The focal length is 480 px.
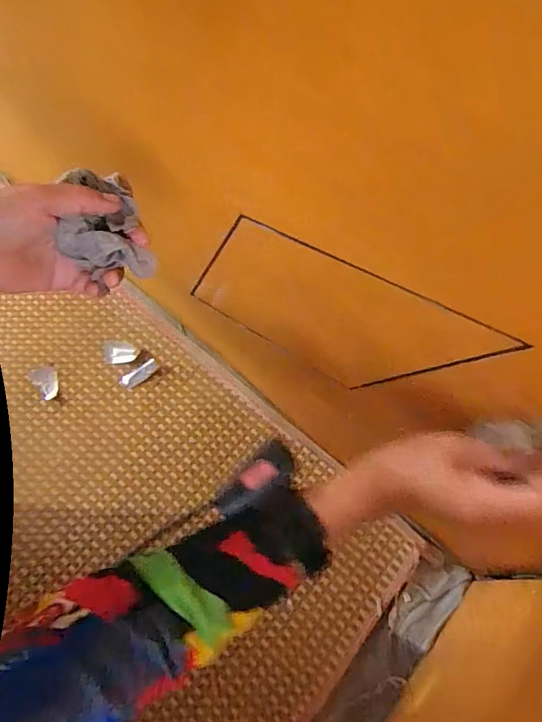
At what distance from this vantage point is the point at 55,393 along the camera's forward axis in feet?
2.19

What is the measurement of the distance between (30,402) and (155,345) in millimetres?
184

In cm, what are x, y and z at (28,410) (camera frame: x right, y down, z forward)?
(-33.0, 6.8, 65.6)

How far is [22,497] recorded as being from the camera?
611mm

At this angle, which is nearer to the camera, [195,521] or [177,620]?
[177,620]

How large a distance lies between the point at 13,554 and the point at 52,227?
0.44 meters

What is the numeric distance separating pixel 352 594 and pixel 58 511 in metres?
0.38

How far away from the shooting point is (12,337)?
0.70m

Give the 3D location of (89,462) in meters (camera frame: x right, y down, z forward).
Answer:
(-0.238, 0.134, 0.637)

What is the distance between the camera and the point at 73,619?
30.8cm

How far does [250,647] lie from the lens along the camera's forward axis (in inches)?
22.56

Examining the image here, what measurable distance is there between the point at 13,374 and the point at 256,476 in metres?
0.46

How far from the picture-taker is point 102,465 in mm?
636

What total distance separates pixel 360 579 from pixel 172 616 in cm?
33.9

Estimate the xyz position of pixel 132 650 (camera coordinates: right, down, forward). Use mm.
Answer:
(-87, 183, 305)

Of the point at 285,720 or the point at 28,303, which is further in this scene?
the point at 28,303

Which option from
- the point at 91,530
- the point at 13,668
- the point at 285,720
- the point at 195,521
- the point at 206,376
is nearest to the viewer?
the point at 13,668

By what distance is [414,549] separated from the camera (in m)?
0.60

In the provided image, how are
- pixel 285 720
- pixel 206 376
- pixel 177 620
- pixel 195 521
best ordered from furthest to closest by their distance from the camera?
pixel 206 376 > pixel 285 720 > pixel 195 521 > pixel 177 620

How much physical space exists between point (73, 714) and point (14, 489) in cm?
40.9

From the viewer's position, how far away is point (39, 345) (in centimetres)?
69.6

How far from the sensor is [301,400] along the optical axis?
0.67m
